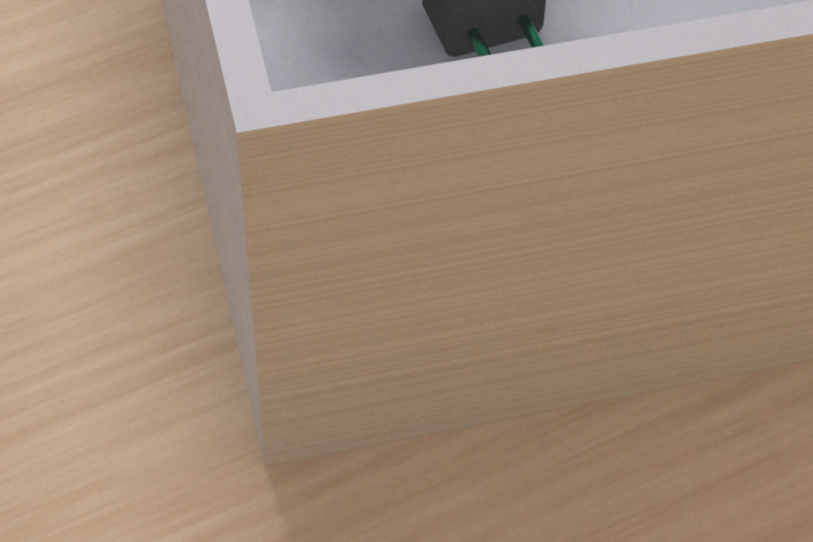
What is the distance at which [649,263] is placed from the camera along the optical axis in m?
0.62

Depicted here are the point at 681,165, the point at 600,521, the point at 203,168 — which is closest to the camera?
the point at 681,165

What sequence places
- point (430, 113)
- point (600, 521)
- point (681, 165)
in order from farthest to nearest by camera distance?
point (600, 521) → point (681, 165) → point (430, 113)

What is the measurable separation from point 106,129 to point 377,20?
4.18 inches

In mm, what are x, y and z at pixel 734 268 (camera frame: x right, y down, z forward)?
(98, -1, 630)

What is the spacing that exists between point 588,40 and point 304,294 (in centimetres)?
11.0

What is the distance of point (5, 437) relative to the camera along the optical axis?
0.67 meters

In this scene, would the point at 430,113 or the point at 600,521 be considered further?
the point at 600,521

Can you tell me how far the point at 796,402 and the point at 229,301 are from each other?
0.19 metres

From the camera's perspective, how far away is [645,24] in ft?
2.51

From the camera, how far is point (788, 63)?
551 millimetres

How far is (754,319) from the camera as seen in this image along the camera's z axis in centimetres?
65.7

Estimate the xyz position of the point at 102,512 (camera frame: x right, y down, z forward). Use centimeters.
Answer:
(-9.4, 7.5, 65.3)

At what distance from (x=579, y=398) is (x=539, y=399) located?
0.01 meters

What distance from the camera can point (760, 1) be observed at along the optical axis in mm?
771

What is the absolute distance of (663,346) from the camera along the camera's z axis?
25.91 inches

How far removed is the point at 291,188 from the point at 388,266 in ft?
0.17

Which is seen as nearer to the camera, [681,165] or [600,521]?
[681,165]

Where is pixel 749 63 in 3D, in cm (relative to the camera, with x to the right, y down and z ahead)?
(8.9, -5.4, 54.8)

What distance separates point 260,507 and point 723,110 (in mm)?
197

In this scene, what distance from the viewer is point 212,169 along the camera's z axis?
2.129 feet

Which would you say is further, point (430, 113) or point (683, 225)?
point (683, 225)

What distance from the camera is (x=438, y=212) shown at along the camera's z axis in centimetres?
57.0
